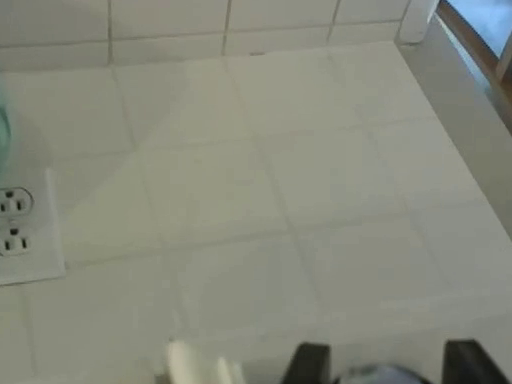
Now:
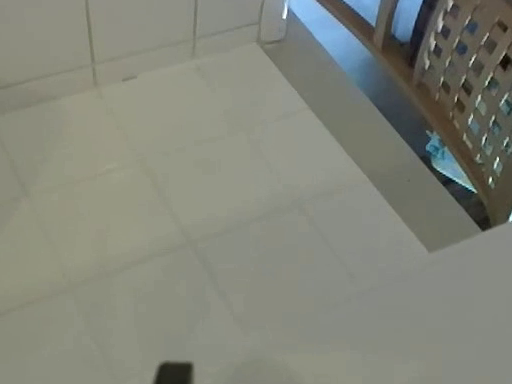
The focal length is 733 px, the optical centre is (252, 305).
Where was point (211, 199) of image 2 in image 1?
[320, 190]
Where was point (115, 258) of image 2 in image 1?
[212, 230]
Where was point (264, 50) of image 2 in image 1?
[400, 50]
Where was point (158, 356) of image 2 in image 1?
[238, 338]
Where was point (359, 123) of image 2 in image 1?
[486, 142]
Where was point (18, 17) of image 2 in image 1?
out of view
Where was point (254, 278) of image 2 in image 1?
[350, 278]
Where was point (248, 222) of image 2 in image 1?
[354, 220]
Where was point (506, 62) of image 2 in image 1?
out of view
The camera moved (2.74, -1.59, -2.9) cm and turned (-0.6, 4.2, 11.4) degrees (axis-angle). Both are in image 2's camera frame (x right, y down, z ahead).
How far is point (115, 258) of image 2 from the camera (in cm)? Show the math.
In image 1: (212, 230)
Lens distortion: small
Corrected for the turn = (212, 230) rotated by (0.6, -4.2, -11.4) degrees = (143, 237)
Shift in x = 143 - 115 = 28 px
Pixels from centre = 143 - 252 = -109 px
Depth = (focal length · move right - pixels from centre · move ahead) / shift = (733 · 2.74 - (-109) · (-2.9)) / 28 = (2008.42 - 316.1) / 28 = 1692.32 / 28 = 60.4 cm
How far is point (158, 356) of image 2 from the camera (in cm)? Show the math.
In image 1: (238, 338)
Lens distortion: small
Corrected for the turn = (238, 338) rotated by (0.6, -4.2, -11.4) degrees = (191, 338)
Shift in x = 191 - 158 = 33 px
Pixels from centre = 191 - 252 = -61 px
Depth = (focal length · move right - pixels from centre · move ahead) / shift = (733 · 2.74 - (-61) · (-2.9)) / 33 = (2008.42 - 176.9) / 33 = 1831.52 / 33 = 55.5 cm
